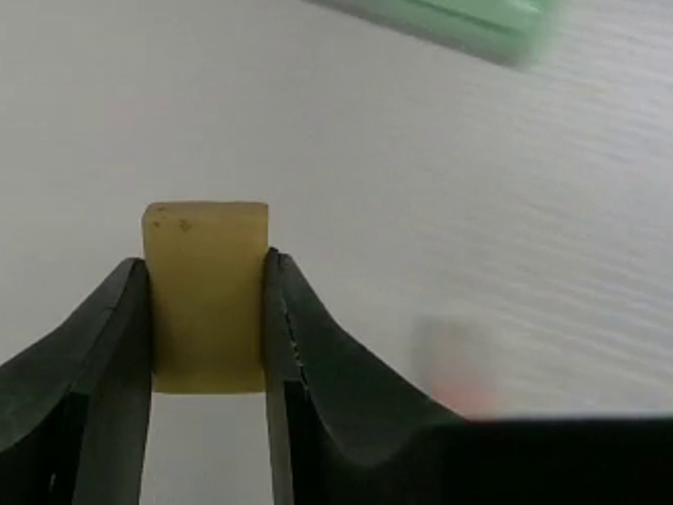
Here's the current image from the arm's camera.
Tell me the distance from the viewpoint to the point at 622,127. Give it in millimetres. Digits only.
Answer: 224
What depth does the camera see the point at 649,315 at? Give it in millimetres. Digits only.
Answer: 225
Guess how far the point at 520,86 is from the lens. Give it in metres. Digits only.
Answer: 0.228
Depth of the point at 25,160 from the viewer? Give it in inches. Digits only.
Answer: 10.1
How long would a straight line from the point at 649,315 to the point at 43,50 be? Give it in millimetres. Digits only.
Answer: 198
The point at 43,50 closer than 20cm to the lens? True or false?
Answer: false
